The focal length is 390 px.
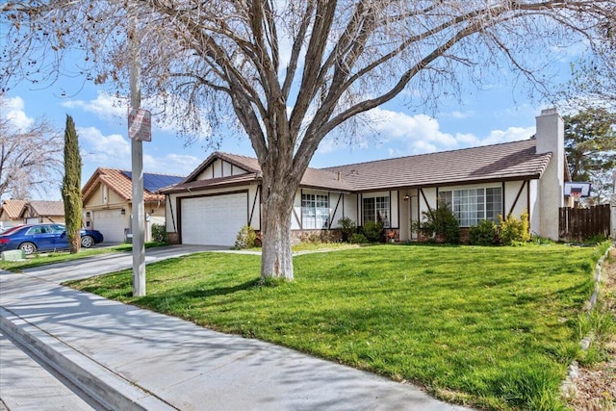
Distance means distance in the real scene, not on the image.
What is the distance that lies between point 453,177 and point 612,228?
233 inches

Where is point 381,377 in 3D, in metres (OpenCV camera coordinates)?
(0.69, 1.61, 3.61)

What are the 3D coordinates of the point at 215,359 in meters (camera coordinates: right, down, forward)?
(-1.04, 1.72, 4.30)

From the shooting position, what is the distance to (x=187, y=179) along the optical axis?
1947cm

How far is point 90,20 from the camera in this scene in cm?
547

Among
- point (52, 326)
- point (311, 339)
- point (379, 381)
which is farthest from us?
point (52, 326)

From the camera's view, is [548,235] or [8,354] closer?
[8,354]

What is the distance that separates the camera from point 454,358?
3.78 metres

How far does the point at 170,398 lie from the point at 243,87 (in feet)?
19.8

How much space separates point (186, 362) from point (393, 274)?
192 inches

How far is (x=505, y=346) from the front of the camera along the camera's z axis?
13.1 feet

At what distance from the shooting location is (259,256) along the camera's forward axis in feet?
40.2

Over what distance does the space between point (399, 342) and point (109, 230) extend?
24.5 m

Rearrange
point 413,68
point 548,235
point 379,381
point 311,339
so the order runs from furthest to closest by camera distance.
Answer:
point 548,235, point 413,68, point 311,339, point 379,381

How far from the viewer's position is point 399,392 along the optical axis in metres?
3.31

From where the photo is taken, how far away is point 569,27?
23.1ft

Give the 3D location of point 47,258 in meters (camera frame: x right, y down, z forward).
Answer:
(-10.63, 2.16, 15.73)

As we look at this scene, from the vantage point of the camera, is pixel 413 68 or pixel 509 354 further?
pixel 413 68

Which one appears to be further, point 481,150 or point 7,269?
point 481,150

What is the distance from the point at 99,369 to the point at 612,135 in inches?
391

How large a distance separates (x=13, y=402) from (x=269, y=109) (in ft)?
19.2

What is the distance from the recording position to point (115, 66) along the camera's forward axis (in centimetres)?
665

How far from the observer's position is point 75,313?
6781 millimetres
